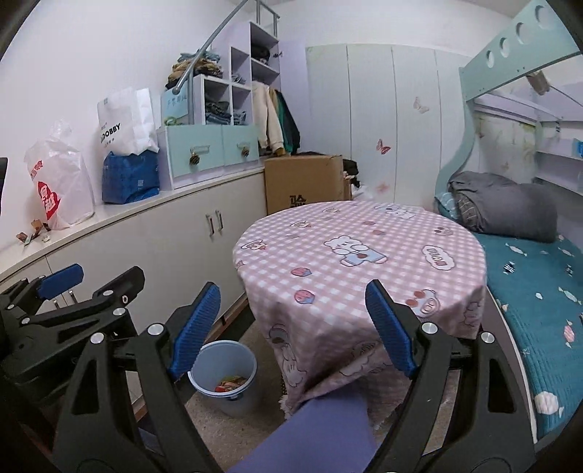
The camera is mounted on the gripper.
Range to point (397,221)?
Approx. 54.8 cm.
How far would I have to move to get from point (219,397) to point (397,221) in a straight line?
Approx. 73.5 cm.
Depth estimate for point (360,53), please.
Approx. 144.7 cm.
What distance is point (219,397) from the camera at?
Approx. 51.1 cm.
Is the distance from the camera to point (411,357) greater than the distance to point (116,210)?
Nope.
